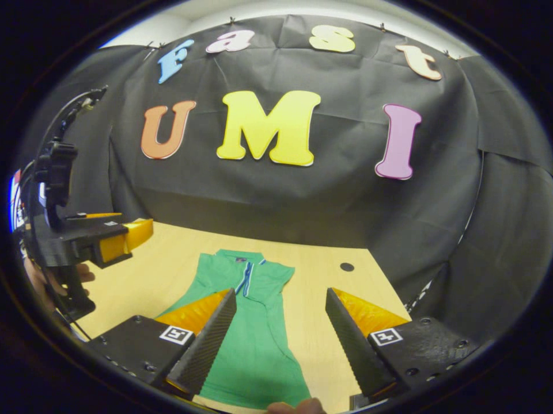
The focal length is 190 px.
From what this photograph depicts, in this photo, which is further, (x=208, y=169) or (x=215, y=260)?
(x=208, y=169)

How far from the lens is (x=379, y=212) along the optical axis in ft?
2.045

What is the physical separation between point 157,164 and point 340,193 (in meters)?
0.758

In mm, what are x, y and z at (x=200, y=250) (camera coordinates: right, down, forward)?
(-276, 175, 607)

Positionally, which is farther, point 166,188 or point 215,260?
point 166,188

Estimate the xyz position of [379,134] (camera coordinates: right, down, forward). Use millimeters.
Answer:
(351, -290, 521)

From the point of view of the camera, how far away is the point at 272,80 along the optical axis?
0.537m

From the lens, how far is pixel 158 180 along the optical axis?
2.239 ft

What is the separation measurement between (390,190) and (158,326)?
0.721 meters

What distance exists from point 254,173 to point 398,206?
0.562 meters

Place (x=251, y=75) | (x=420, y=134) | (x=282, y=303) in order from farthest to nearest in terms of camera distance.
(x=251, y=75)
(x=420, y=134)
(x=282, y=303)

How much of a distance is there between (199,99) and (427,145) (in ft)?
3.034

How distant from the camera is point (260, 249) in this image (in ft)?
2.188

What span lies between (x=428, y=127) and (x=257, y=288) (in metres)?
0.885

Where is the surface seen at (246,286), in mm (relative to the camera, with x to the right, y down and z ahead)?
(-84, 245, 455)

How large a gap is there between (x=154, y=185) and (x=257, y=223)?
50.6 cm

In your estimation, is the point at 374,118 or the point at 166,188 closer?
the point at 374,118

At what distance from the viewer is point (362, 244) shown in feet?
2.304

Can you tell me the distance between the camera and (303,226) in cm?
68.9

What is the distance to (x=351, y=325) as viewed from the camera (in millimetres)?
81

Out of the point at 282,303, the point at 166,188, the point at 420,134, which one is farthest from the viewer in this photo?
the point at 166,188

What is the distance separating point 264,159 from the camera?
0.616 metres

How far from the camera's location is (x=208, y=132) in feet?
2.013
